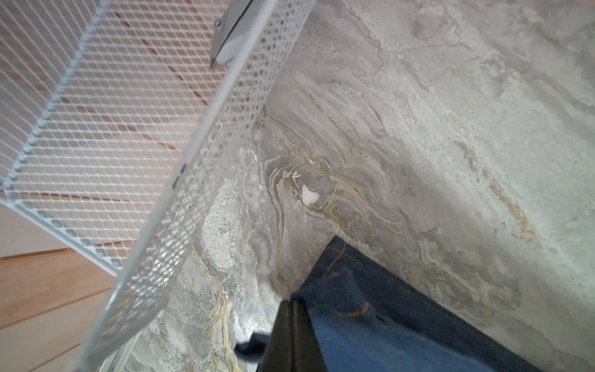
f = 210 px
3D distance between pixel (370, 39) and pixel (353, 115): 87 mm.
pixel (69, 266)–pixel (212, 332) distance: 156 mm.
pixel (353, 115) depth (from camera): 236 mm.
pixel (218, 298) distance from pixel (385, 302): 182 mm.
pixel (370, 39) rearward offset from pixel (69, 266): 36 mm.
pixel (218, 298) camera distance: 240 mm.
